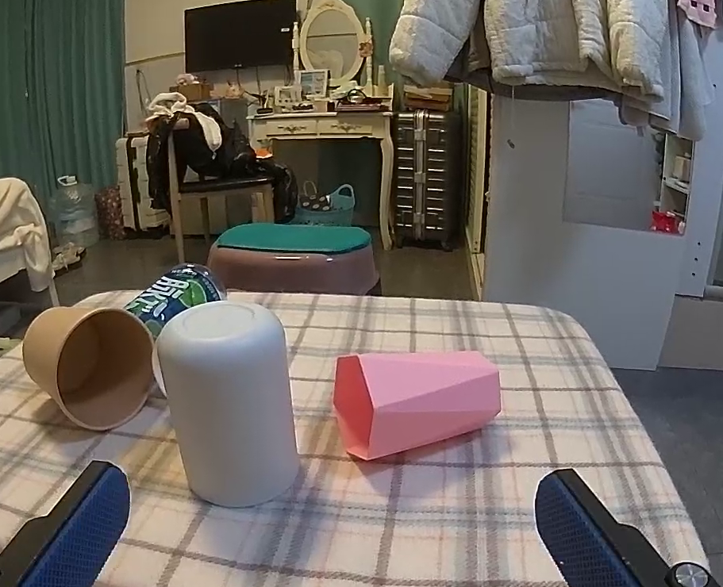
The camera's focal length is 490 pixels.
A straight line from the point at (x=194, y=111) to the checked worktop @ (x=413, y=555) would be two hundred fourteen centimetres long.
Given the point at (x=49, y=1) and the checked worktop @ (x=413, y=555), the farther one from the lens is the point at (x=49, y=1).
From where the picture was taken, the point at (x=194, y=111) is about one hundred ninety-eight centimetres away.
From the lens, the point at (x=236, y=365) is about twenty-three centimetres away.
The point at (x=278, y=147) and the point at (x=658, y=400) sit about two hundred twenty-two centimetres from each other.
